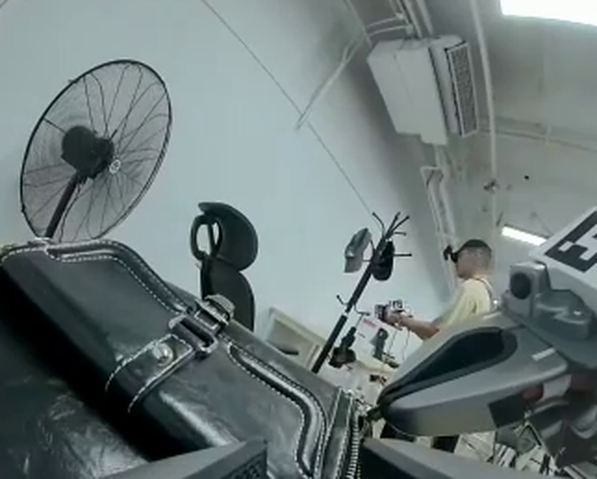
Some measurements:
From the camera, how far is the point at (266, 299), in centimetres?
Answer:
Looks like 226.3 centimetres.
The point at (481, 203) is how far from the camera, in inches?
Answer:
132.4 inches.
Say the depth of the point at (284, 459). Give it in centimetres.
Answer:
The depth is 9.3 centimetres.
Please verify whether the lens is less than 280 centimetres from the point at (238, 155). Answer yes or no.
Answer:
Yes.
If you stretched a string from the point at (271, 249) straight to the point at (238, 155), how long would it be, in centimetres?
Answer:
Around 75.5 centimetres, point to point.
